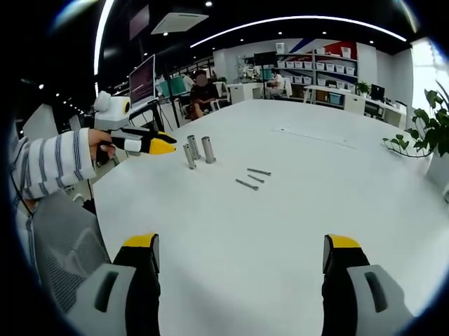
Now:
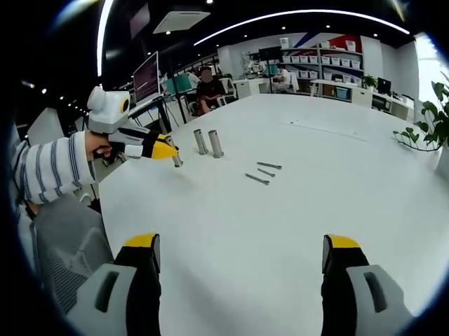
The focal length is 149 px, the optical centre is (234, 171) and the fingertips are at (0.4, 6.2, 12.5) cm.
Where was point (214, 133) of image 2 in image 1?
[207, 139]
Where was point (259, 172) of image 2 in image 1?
[249, 178]
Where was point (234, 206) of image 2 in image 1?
[225, 210]
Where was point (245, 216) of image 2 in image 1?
[236, 220]
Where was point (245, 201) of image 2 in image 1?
[236, 205]
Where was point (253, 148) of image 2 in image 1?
[245, 154]
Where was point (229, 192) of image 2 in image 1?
[221, 197]
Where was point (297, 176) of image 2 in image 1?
[287, 182]
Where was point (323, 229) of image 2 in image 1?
[318, 234]
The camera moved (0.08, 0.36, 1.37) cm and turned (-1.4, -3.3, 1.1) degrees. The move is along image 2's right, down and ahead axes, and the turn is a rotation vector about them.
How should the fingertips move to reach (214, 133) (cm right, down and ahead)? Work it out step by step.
In image 1: (207, 139)
Lens distortion: small
Corrected for the turn = (207, 139) rotated by (1.4, 3.3, -1.1) degrees = (215, 136)
Parallax in y = 136 - 133 = 3 px, too small to triangulate
Estimated depth ≈ 31.8 cm
Right of the camera ≈ -4.4 cm
Down from the camera ≈ -8.4 cm
From the fingertips = (right, down, depth) - fingertips = (-4.4, -8.4, 31.8) - (0.4, 6.2, 12.5) = (-4.8, -14.6, 19.3) cm
Would the fingertips close on that exact spot? no
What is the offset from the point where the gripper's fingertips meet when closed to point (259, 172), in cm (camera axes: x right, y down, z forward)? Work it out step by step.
In image 1: (249, 178)
Lens distortion: small
Corrected for the turn = (249, 178) rotated by (1.4, 3.3, -1.1) degrees = (258, 174)
Parallax in y = 174 - 172 = 2 px, too small to triangulate
Estimated depth ≈ 27.9 cm
Right of the camera ≈ 4.9 cm
Down from the camera ≈ 0.3 cm
From the fingertips = (right, down, depth) - fingertips = (4.9, 0.3, 27.9) - (0.4, 6.2, 12.5) = (4.5, -5.9, 15.4) cm
Would the fingertips close on that exact spot? no
